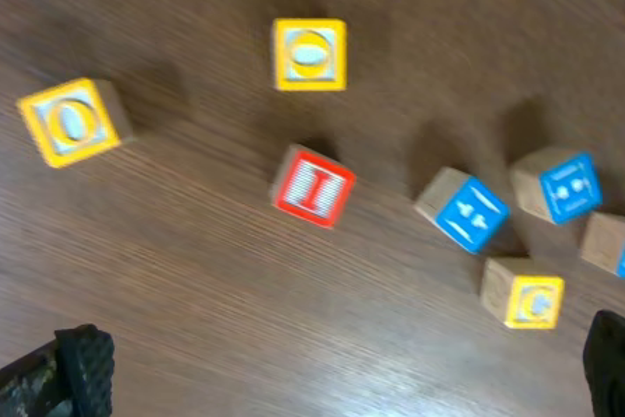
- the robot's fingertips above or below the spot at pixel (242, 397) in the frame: above
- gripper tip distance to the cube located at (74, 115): 158 millimetres
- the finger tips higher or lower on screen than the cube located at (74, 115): lower
